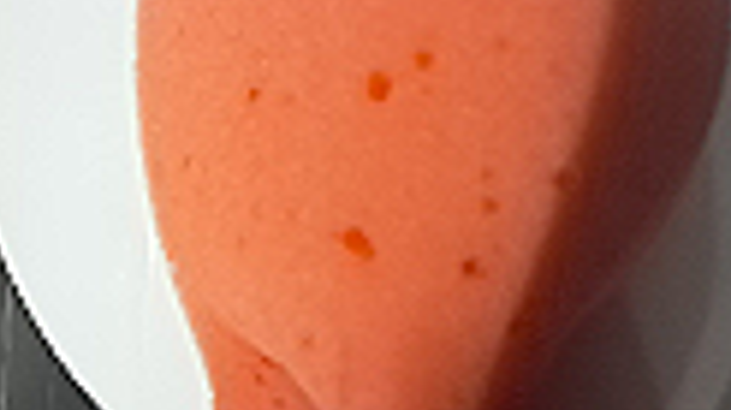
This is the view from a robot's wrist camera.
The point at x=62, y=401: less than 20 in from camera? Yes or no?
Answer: no
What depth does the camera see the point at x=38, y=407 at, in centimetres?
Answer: approx. 82.1 cm
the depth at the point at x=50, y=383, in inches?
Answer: approx. 32.5 in
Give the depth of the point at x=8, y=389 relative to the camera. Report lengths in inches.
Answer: approx. 30.2 in
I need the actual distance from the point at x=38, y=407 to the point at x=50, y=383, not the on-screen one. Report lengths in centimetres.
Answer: approx. 4.3 cm
